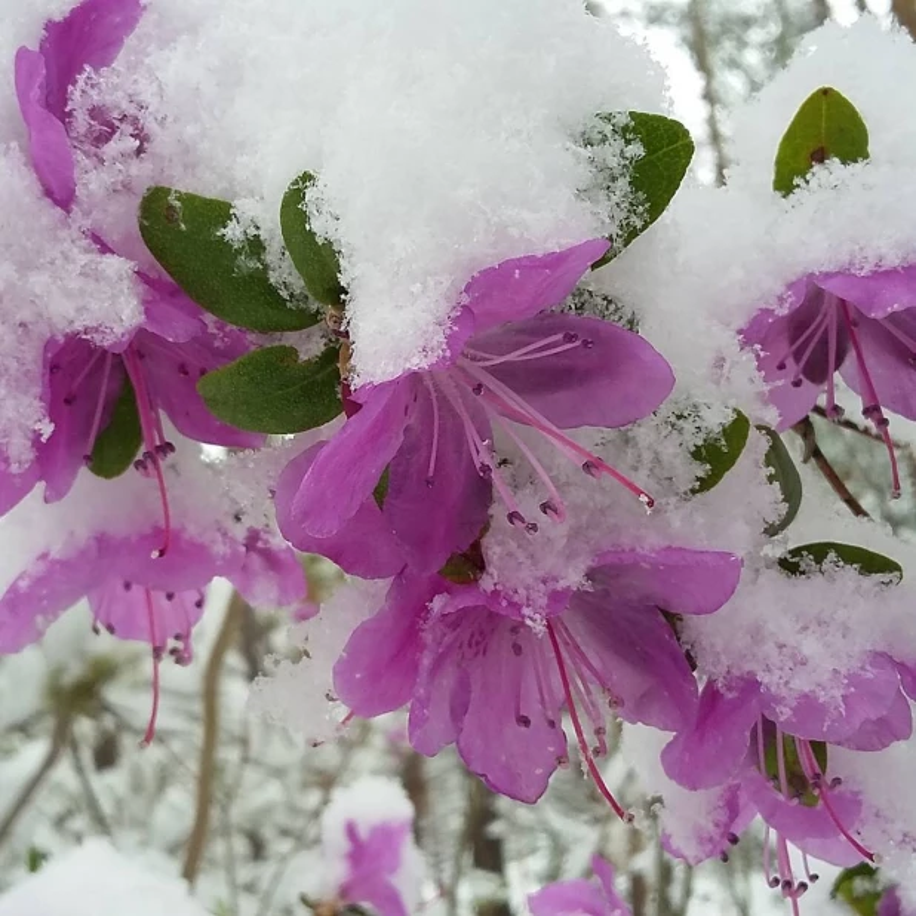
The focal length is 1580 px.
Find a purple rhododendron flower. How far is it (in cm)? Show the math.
Location: (534, 663)
Edge pixels: (344, 701), (732, 592)
Size in pixels = sqrt((732 - 344)^2 + (701 - 592)^2) = 403 px
True size: about 4.1 cm
Depth = focal length * true size / size in pixels = 1580 * 4.1 / 403 = 16.1 cm
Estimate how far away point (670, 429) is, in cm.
15.4
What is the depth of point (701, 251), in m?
0.162
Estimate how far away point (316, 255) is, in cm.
14.1
